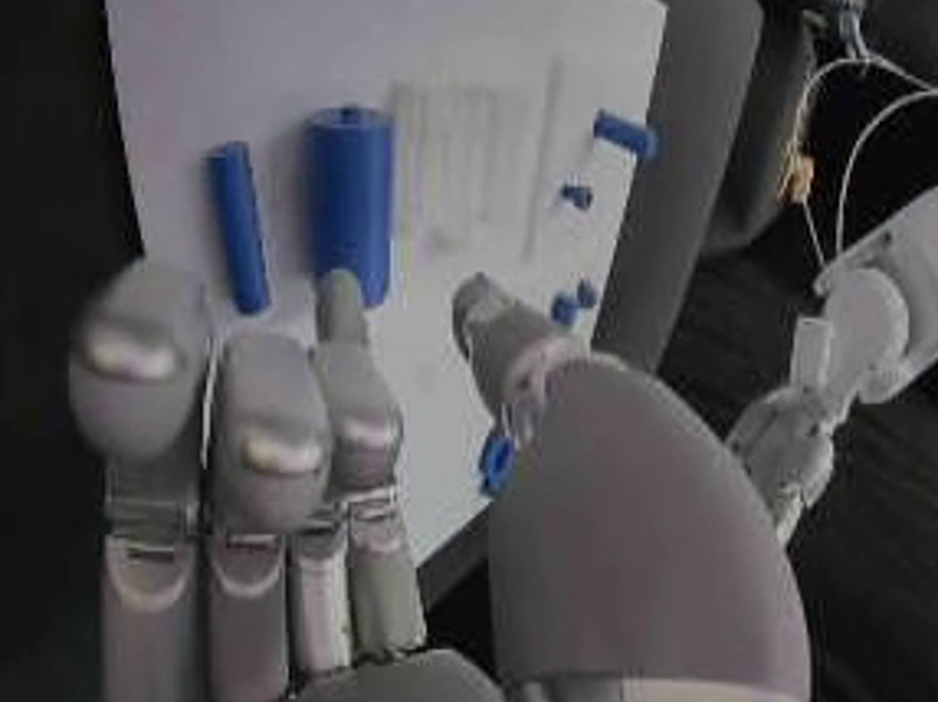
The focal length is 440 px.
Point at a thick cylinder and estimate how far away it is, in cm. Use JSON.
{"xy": [346, 205], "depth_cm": 14.6}
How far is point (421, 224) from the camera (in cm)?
21.4
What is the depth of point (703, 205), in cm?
56.3
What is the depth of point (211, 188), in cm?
13.9
